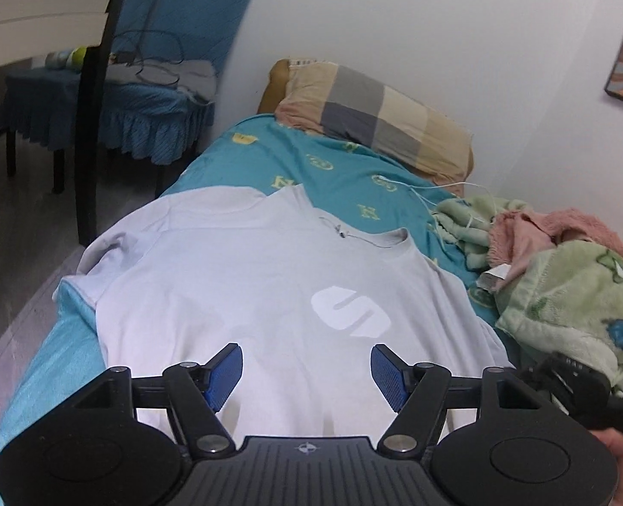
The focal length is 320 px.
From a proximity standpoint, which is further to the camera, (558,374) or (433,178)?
(433,178)

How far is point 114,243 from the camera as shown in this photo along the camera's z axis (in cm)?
33.5

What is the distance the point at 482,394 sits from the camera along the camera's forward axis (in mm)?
75

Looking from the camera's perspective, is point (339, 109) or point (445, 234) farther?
point (339, 109)

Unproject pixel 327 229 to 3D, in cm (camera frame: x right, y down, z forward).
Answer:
(2.3, -3.4, 46.8)

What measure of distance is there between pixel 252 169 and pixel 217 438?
0.569 metres

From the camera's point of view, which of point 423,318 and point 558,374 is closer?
point 558,374

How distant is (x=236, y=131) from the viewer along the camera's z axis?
765mm

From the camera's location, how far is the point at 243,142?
2.253ft

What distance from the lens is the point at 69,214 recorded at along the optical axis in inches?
33.78

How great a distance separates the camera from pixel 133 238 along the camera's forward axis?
0.316m

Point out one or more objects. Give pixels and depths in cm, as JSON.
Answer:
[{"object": "chair", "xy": [150, 100], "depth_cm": 76.4}, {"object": "white T-shirt", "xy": [262, 292], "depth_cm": 32.8}, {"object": "bed", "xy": [69, 361], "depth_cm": 20.8}, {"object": "green blanket", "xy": [562, 301], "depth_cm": 37.4}, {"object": "checked pillow", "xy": [373, 112], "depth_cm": 93.8}]

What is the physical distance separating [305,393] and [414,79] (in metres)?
1.228

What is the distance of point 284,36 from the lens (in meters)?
1.022

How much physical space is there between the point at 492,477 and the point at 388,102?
3.572 ft

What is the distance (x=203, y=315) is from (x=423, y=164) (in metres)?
0.916

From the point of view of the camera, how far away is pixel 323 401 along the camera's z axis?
0.830ft

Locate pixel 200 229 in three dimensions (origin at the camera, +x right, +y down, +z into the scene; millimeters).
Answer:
(-132, -29, 368)
